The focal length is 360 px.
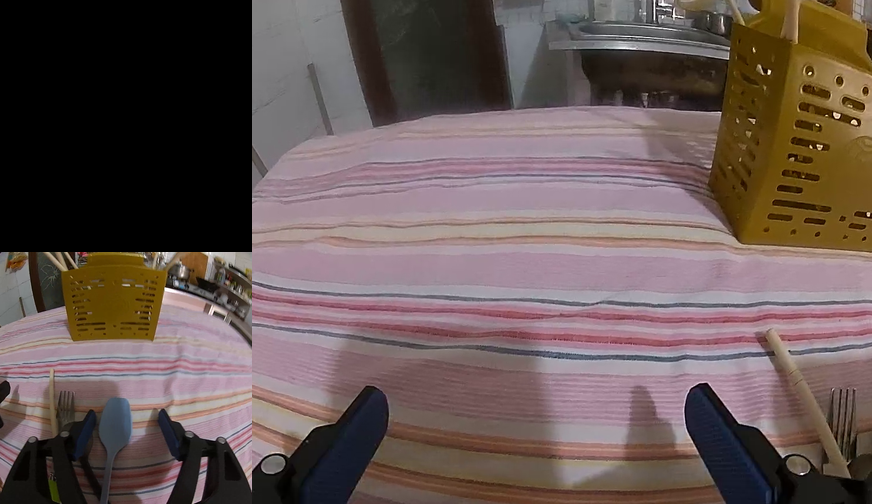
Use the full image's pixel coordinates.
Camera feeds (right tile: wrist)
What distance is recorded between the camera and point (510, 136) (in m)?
0.316

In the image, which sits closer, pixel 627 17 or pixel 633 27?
pixel 633 27

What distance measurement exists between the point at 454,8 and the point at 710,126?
130.9 centimetres

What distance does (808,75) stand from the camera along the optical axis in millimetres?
137

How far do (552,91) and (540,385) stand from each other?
1.460m

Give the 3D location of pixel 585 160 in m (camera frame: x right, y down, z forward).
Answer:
(0.019, -0.072, 0.278)

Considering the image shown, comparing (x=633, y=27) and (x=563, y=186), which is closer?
(x=563, y=186)

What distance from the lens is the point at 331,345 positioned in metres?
0.153

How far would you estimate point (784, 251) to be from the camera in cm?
20.4

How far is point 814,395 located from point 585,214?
16.7cm

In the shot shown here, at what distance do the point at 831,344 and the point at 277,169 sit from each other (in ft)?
1.699

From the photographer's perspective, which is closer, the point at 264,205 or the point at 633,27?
the point at 264,205

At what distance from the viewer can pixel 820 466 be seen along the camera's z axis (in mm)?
105

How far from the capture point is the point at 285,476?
50 millimetres

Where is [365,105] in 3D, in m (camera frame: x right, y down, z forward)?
(-0.871, -0.698, 1.390)

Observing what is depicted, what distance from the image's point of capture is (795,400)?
13.1cm

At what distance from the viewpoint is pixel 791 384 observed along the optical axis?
136 mm
